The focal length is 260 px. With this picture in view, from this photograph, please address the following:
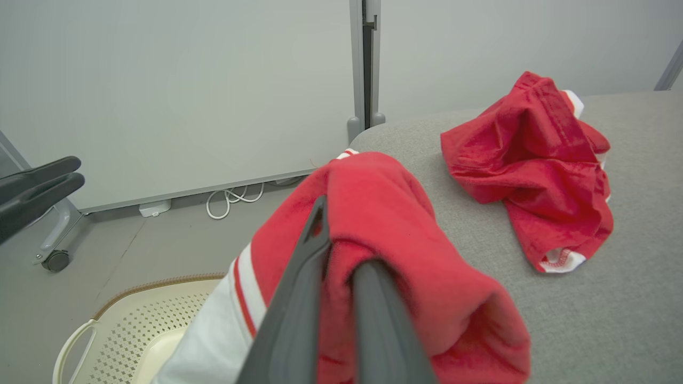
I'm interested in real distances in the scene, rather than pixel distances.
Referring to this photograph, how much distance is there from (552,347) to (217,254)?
2.498 feet

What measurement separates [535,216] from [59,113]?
40.89 inches

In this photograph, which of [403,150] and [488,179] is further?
[403,150]

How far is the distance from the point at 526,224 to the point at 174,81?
2.605 feet

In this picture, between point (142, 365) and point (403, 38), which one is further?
point (403, 38)

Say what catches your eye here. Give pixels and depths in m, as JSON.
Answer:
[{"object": "caster wheel", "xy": [56, 260], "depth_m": 0.722}]

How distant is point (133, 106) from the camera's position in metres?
0.674

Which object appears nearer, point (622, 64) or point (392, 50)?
point (392, 50)

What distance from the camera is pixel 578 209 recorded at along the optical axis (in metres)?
0.230

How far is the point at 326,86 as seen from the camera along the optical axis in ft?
2.407

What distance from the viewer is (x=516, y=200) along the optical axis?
26.9 cm

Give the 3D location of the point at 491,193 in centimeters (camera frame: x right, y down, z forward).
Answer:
(16.3, 0.5, 27.8)

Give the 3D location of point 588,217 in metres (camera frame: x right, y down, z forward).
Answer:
(0.224, 0.025, 0.225)

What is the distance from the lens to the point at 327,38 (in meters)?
0.661

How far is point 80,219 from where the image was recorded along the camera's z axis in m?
0.914

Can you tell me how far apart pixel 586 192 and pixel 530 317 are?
0.398 feet

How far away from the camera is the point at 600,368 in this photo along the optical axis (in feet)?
0.563

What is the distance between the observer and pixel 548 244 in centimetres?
22.4
